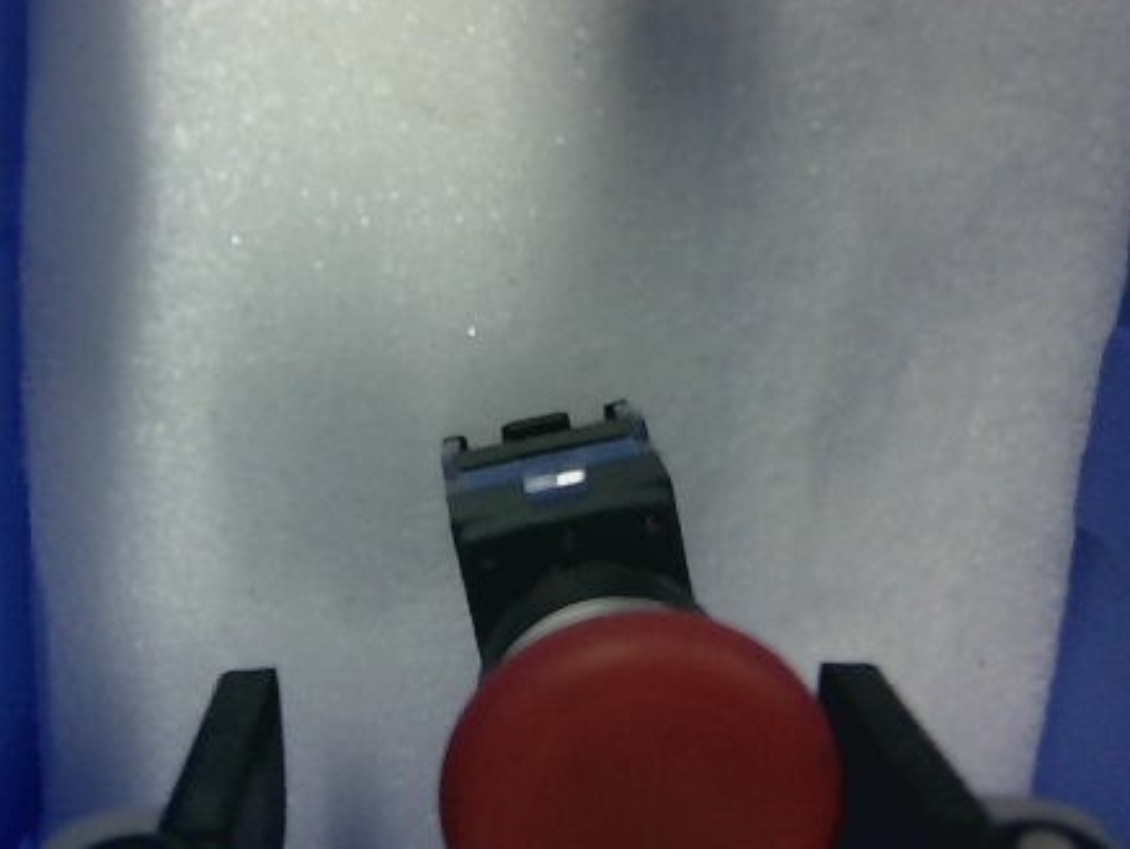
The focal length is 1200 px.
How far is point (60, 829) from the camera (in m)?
0.191
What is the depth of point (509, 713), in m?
0.111
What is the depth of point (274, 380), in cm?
17.9
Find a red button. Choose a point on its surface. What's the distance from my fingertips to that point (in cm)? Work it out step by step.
Where the fingertips would meet: at (543, 725), depth ≈ 16.0 cm
Red button: at (641, 762), depth ≈ 11.0 cm
Forward = object depth - fingertip depth = 11.0 - 16.0 = -5.0 cm
Right of the fingertips ≈ 0.5 cm
Down from the fingertips ≈ -1.4 cm
Distance = √(forward² + right² + down²) = √((-5.0)² + 0.5² + (-1.4)²) = 5.2 cm
